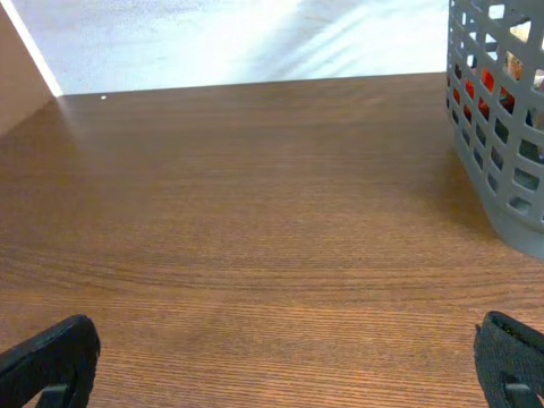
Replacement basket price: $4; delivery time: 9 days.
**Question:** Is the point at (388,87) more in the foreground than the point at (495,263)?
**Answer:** no

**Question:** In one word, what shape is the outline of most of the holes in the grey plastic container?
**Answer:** Square

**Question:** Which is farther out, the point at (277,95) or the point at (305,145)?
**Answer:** the point at (277,95)

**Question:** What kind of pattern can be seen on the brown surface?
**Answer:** It has a wood-grain pattern of fine lines running roughly from side to side.

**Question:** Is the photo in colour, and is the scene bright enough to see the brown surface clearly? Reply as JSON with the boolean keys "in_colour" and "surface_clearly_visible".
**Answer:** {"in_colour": true, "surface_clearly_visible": true}

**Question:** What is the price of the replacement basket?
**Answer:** 4 dollars

